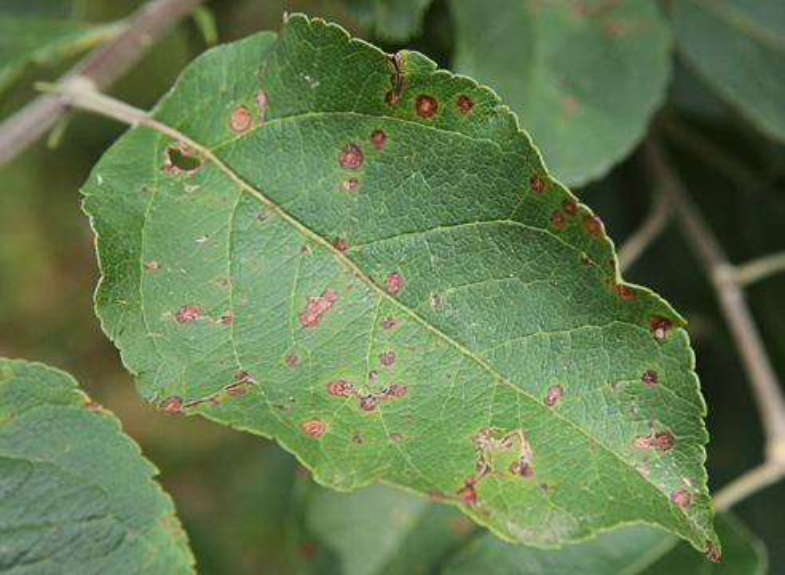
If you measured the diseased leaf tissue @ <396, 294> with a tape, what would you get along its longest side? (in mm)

79 mm

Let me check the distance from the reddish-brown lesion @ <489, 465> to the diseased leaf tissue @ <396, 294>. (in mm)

22 mm

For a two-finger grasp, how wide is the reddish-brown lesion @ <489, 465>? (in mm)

8 mm

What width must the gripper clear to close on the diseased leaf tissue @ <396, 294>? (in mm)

46 mm

